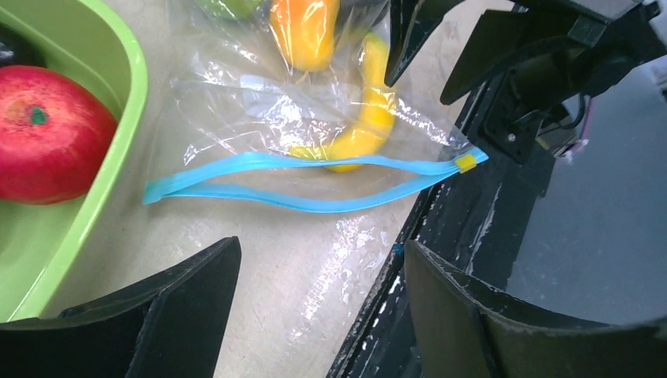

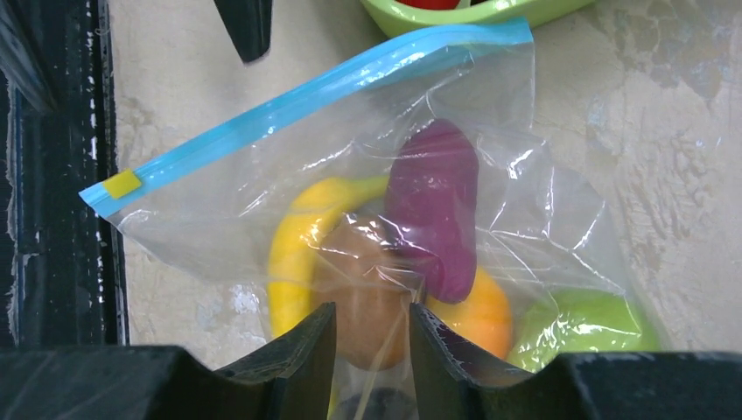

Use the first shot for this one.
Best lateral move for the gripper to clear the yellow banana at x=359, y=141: left.
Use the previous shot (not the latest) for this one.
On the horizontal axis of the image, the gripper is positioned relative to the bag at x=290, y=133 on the right.
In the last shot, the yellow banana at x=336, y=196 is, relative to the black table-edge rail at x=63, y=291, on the right.
